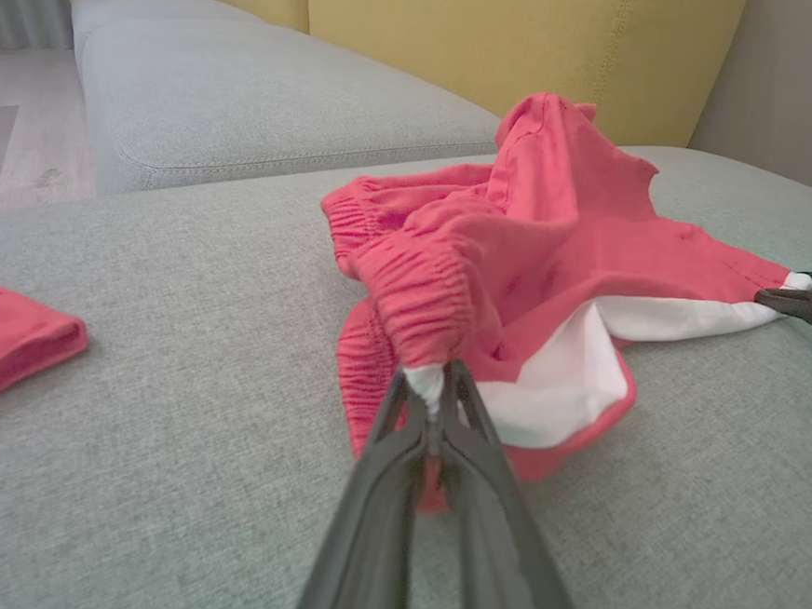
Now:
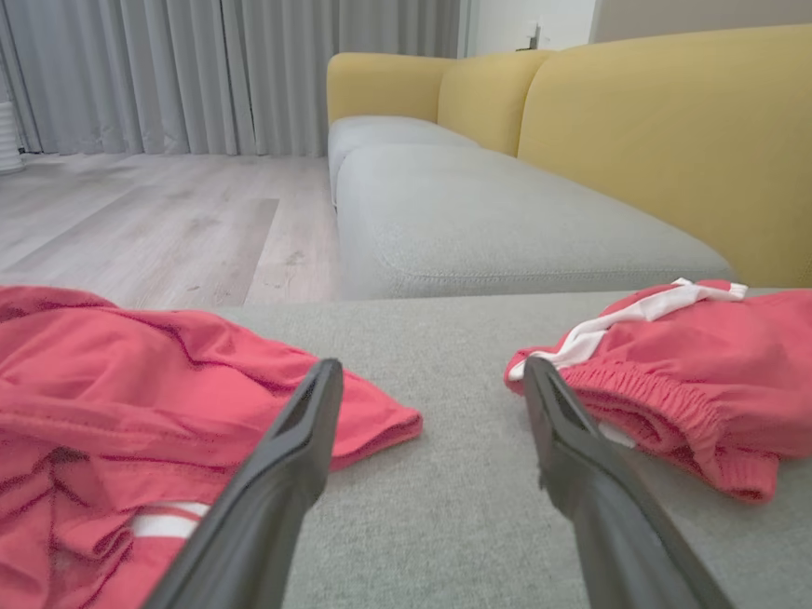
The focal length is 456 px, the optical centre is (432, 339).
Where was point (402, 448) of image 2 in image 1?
[60, 371]
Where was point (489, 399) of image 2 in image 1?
[202, 289]
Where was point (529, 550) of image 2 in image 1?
[222, 461]
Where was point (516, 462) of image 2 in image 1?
[222, 358]
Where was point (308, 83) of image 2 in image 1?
out of view
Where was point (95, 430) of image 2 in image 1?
out of view
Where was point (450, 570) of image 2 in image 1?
[103, 513]
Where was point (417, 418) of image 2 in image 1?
[76, 329]
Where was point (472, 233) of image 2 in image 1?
[236, 112]
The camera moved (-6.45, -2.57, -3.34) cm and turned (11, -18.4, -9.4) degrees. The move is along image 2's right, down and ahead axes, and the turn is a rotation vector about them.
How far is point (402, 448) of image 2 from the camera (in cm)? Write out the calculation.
Same point in image 1: (60, 371)
Lens distortion: too large to triangulate
Estimated depth ≈ 22.1 cm
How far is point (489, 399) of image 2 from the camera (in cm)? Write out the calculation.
Same point in image 1: (202, 289)
Lens distortion: small
Without the rotation = (202, 289) rotated by (-11, 18.4, 9.4) degrees = (369, 356)
Shift in x = 369 - 489 = -120 px
Pixels from centre = 369 - 432 = -63 px
Depth = (focal length · move right - pixels from centre · move ahead) / shift = (456 · (-6.45) - (-63) · (-3.34)) / (-120) = (-2941.2 - 210.42) / (-120) = -3151.62 / (-120) = 26.3 cm
